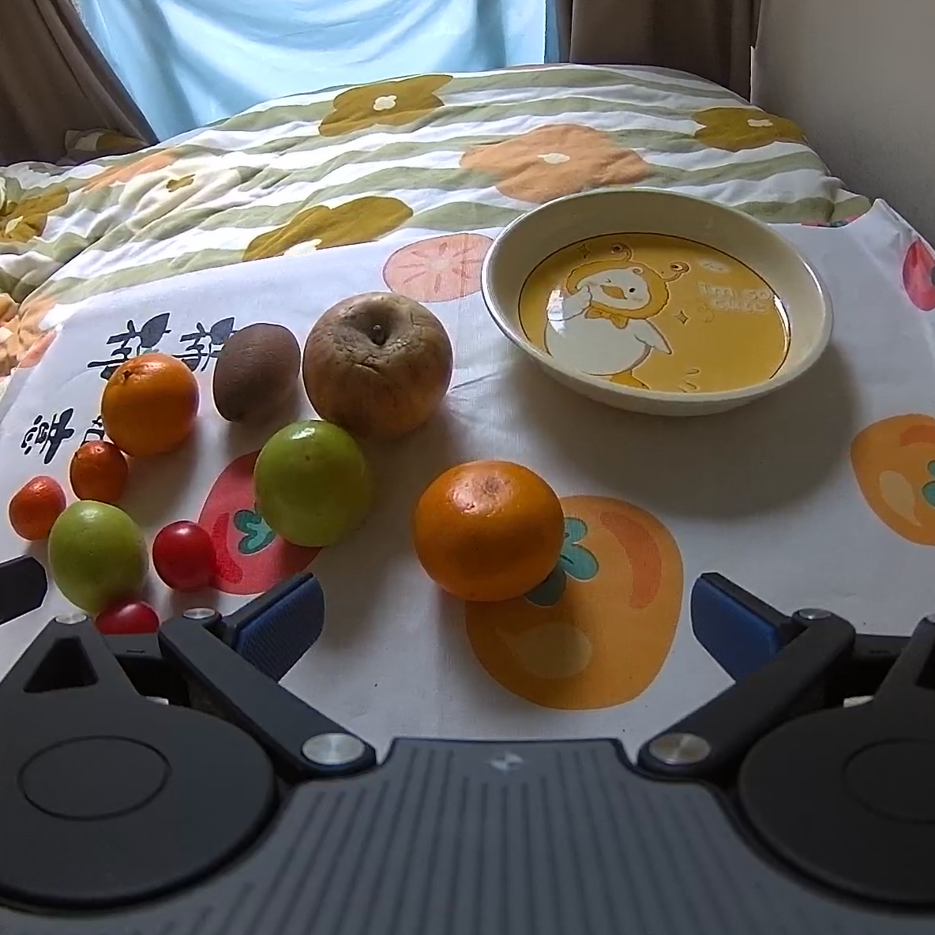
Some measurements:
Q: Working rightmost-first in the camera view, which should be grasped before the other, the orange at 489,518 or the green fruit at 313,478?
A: The orange.
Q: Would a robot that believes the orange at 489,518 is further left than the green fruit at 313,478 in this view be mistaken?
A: Yes.
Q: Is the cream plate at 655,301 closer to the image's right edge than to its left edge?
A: Yes.
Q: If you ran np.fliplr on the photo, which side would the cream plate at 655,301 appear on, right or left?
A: Left.
